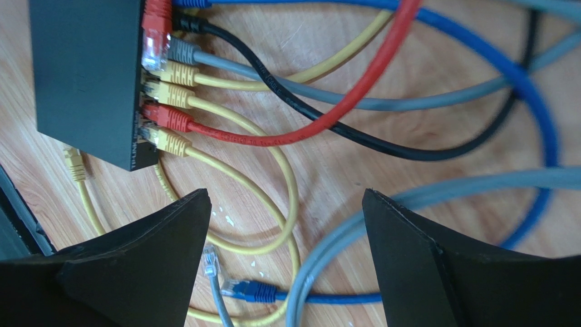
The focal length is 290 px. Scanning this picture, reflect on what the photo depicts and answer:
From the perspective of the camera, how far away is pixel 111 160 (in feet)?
0.68

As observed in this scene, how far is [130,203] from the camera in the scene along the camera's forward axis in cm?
25.0

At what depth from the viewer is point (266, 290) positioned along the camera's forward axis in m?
0.22

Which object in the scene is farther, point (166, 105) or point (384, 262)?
point (166, 105)

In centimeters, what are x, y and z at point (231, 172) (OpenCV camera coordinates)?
(-3.7, 0.7, 19.8)

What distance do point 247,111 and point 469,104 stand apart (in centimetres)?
12.9

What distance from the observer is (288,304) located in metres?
0.21

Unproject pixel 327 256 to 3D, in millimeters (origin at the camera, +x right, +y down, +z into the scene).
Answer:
(28, 64, 200)

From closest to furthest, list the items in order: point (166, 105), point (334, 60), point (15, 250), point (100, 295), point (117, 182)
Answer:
1. point (100, 295)
2. point (334, 60)
3. point (166, 105)
4. point (117, 182)
5. point (15, 250)

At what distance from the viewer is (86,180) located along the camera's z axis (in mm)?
261

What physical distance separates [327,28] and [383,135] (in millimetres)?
69

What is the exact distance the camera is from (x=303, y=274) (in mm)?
206

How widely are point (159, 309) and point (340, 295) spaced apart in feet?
0.48

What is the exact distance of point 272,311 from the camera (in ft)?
0.76

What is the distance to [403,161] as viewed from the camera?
0.561ft

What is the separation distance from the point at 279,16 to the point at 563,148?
6.52 inches

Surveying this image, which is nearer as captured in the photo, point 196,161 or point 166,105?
point 166,105

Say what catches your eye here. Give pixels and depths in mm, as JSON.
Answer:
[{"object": "loose blue plug", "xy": [256, 291], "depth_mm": 221}]
